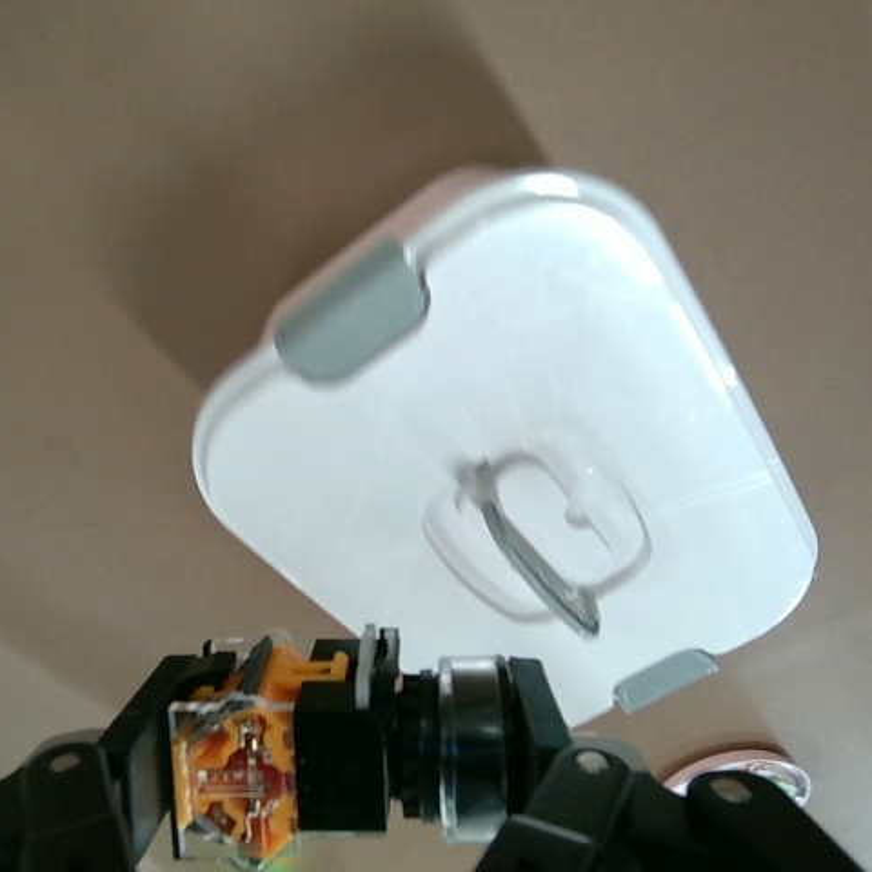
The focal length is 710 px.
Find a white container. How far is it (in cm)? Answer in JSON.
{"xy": [491, 440], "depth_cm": 33.1}
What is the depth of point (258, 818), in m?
0.13
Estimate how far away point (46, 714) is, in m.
0.65
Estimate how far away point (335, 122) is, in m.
0.39
